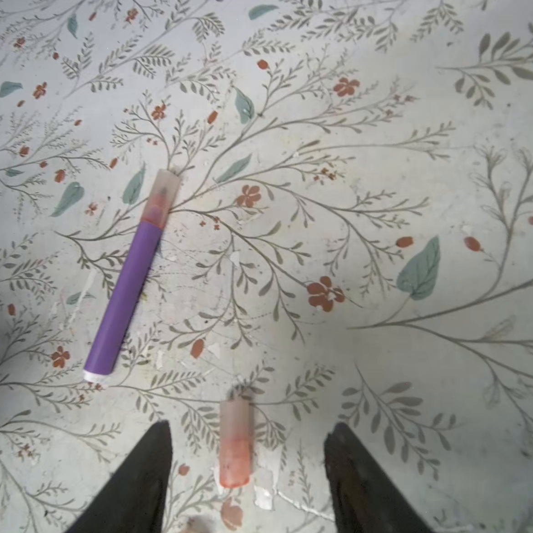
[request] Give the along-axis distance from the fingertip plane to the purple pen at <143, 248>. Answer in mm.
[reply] 119 mm
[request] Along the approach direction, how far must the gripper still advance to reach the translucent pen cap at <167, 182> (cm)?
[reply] 15.1 cm
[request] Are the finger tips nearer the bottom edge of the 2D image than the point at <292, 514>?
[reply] no
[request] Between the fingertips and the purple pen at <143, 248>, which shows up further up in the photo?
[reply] the purple pen at <143, 248>
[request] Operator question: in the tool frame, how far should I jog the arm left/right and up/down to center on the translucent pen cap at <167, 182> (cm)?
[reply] left 5.4 cm, up 4.1 cm
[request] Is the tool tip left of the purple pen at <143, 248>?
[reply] no
